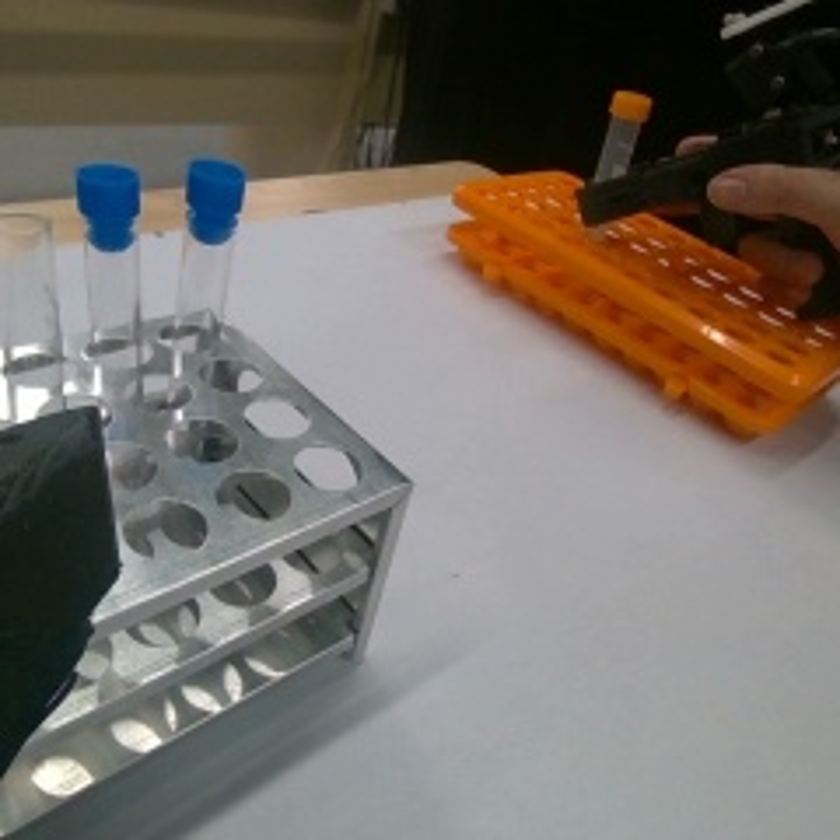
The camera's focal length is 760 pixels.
To end up at the orange rack at 666,302, should the blue cap at 103,180 be nudged left or right?
[A] left
[B] right
Answer:
[B]
Measured from the camera, is the orange rack at 666,302 closer or farther than the blue cap at 103,180?
[A] closer
[B] farther
Answer:
[B]
Is the blue cap at 103,180 too wide to fit between gripper fingers opened all the way to 3.4 centimetres?
[A] No
[B] Yes
Answer:
[A]
